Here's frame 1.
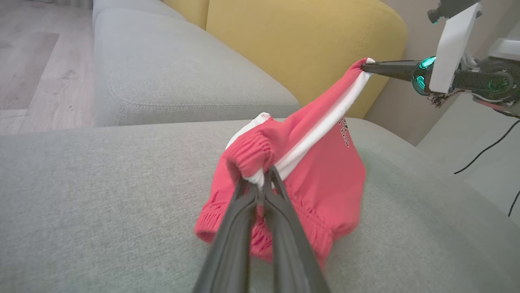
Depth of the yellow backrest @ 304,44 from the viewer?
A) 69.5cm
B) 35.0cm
A) 69.5cm

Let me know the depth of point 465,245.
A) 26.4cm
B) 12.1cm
A) 26.4cm

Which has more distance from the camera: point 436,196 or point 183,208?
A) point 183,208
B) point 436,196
B) point 436,196

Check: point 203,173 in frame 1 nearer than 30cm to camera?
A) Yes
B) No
A) Yes

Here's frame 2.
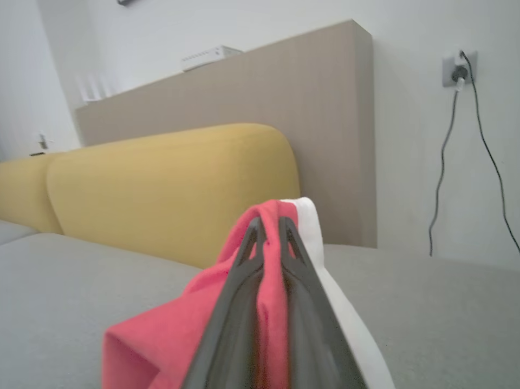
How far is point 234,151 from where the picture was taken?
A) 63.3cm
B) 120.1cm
A) 63.3cm

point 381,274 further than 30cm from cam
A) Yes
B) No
A) Yes

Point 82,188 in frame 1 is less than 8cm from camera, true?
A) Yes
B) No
B) No

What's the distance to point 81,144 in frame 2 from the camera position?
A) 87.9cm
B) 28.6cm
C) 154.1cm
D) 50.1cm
C) 154.1cm

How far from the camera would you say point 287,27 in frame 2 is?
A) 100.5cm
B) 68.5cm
A) 100.5cm

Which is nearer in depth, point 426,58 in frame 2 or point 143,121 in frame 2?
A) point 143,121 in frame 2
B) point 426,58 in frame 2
B) point 426,58 in frame 2

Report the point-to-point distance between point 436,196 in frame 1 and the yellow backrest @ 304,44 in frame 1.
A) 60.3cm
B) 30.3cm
A) 60.3cm

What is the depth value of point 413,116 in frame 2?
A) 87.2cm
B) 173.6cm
A) 87.2cm

